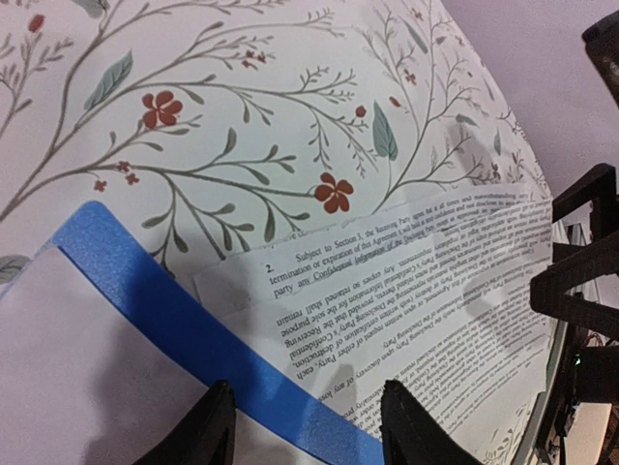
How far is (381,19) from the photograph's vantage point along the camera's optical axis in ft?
0.615

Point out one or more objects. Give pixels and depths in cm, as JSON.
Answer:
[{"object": "files", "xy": [435, 309], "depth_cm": 15.3}]

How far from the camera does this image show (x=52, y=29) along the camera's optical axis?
8.4cm

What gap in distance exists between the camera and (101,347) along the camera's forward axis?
7.9 centimetres

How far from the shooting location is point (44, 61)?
3.22 inches

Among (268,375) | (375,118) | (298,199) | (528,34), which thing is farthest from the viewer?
(528,34)

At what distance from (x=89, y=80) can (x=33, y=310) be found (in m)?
0.078

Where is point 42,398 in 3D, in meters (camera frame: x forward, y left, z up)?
(0.065, 0.077, -0.050)

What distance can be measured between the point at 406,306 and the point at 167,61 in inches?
5.69

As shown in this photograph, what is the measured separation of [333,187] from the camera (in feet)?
0.446

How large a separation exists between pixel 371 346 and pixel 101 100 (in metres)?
0.140

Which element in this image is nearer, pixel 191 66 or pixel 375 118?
pixel 191 66

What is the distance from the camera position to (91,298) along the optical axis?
0.267 ft

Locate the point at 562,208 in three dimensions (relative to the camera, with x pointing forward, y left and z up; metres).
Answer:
(0.147, -0.144, 0.010)

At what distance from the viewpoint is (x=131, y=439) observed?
0.076 metres

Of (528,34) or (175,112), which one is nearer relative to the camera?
(175,112)

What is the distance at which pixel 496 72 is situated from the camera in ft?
0.906

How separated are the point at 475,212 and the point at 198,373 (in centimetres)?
17.7
